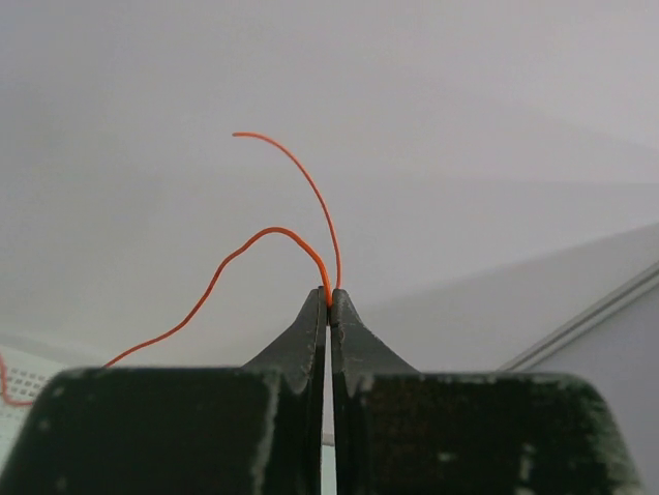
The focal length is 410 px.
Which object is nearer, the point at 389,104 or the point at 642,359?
the point at 389,104

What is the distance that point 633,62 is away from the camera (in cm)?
46.0

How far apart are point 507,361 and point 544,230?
380 mm

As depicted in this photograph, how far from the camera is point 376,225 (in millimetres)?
541

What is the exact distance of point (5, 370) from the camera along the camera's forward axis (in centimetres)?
51.5

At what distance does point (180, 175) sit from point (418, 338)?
506 millimetres

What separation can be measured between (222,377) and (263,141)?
418 mm

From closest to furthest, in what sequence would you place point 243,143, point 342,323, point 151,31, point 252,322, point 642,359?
point 342,323, point 151,31, point 243,143, point 252,322, point 642,359

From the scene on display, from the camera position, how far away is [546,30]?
413 mm

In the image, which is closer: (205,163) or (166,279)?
(205,163)

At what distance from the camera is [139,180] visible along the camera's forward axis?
427mm

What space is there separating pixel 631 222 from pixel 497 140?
35.2cm

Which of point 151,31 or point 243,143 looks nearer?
point 151,31

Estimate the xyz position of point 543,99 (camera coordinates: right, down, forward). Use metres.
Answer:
(0.251, -0.173, 0.469)

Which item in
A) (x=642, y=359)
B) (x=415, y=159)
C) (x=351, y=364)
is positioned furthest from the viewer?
(x=642, y=359)

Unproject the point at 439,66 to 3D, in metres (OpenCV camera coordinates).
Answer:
(0.113, -0.187, 0.416)

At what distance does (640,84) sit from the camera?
0.482m

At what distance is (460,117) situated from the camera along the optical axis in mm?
461

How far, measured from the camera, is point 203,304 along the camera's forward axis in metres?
0.565

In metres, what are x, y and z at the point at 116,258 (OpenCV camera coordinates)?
(-0.255, 0.013, 0.484)

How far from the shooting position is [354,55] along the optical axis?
0.391 meters

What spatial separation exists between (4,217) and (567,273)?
2.709 feet

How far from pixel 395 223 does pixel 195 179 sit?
0.261 meters
